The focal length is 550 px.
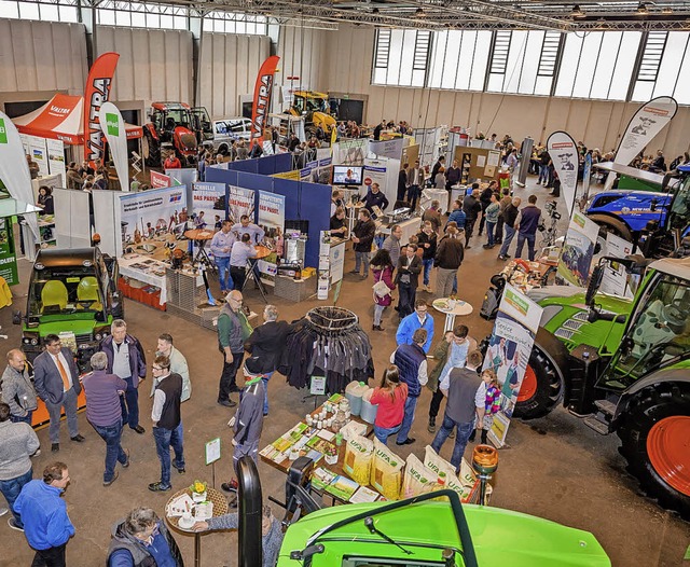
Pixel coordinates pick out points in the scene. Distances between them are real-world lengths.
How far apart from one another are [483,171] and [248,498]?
57.7ft

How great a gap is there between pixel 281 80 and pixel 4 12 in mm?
14121

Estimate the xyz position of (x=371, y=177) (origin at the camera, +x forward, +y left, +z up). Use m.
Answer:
(15.26, -0.73, 2.93)

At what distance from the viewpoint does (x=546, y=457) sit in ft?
21.6

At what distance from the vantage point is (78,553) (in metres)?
4.85

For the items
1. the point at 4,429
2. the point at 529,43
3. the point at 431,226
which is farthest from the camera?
the point at 529,43

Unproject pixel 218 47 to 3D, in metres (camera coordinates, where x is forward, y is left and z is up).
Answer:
(25.47, 5.83, 10.84)

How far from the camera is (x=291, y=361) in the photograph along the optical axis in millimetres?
6727

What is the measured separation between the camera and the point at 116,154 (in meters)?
11.7

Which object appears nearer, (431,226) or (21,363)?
(21,363)

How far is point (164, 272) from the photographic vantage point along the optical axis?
9547mm

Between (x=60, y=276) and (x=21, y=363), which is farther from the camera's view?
(x=60, y=276)

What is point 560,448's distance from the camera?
22.1 feet

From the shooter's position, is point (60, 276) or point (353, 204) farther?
point (353, 204)

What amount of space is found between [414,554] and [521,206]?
53.5 feet

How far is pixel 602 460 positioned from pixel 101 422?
5613 mm

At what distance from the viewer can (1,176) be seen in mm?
9430

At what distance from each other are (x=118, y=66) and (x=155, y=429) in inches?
788

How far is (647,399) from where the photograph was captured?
569cm

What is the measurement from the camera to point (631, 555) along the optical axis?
530 cm

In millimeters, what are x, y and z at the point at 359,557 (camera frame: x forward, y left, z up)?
(2977, -78, -1476)

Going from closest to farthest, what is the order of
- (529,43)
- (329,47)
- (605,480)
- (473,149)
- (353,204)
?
(605,480)
(353,204)
(473,149)
(529,43)
(329,47)

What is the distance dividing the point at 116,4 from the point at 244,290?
16.2 meters
